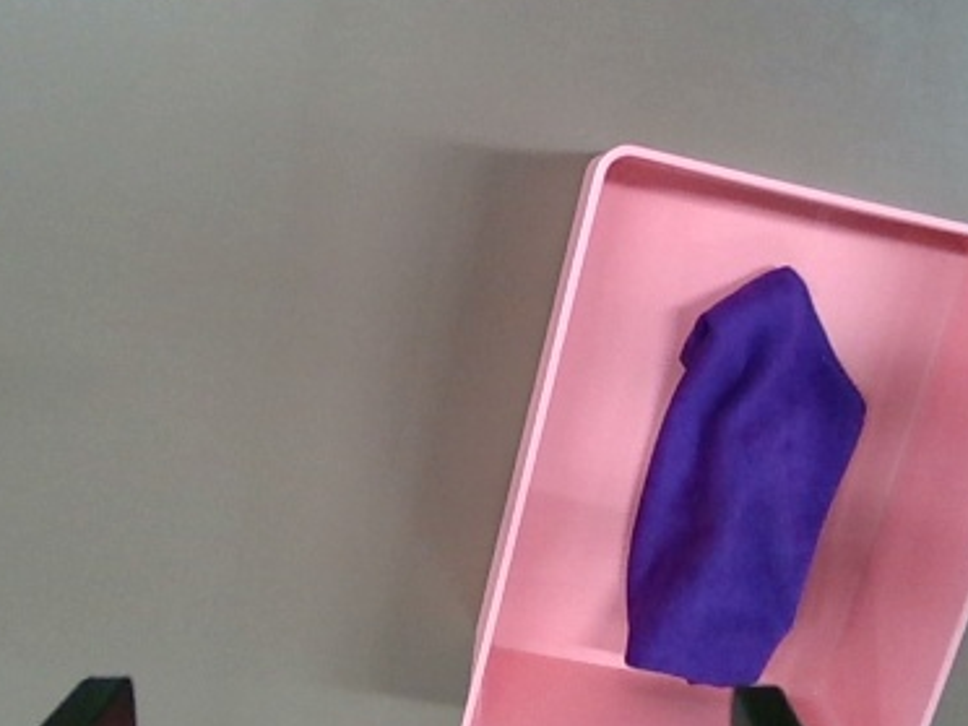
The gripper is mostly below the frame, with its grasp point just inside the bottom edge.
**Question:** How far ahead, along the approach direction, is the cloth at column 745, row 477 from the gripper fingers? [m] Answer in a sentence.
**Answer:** Moving straight along its axis, the tool tip reaches the level of the cloth at column 745, row 477 after 0.392 metres.

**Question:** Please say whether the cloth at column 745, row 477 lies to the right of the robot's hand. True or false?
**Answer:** true

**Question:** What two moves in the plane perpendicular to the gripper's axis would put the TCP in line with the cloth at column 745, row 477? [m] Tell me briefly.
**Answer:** It's 0.145 metres to the right and 0.063 metres down.

